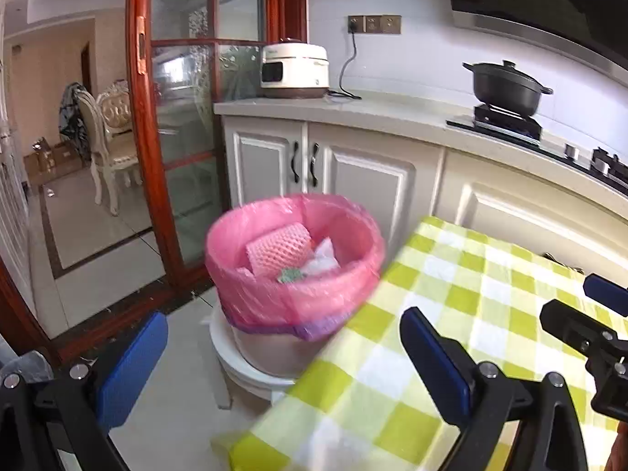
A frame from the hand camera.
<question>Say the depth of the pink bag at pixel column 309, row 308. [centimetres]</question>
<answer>approx. 30.6 centimetres</answer>
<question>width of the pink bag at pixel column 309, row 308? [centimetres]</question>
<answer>approx. 21.9 centimetres</answer>
